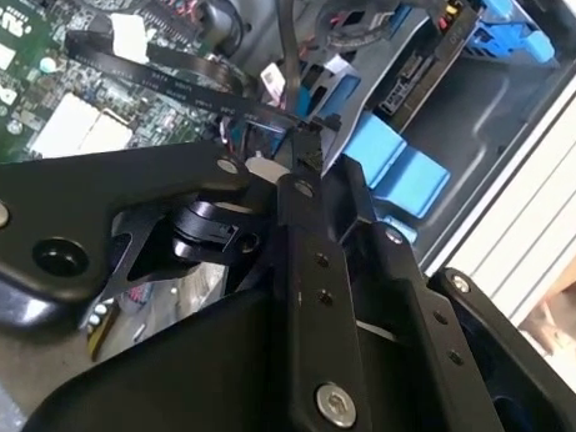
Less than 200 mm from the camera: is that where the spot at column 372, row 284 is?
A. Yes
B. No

A. Yes

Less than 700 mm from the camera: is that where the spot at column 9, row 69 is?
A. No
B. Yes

B. Yes

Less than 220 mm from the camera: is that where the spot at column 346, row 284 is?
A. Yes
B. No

A. Yes

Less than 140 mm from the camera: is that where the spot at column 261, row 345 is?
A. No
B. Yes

B. Yes

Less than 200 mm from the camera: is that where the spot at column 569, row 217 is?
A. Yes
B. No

B. No

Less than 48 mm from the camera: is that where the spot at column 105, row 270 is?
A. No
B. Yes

A. No

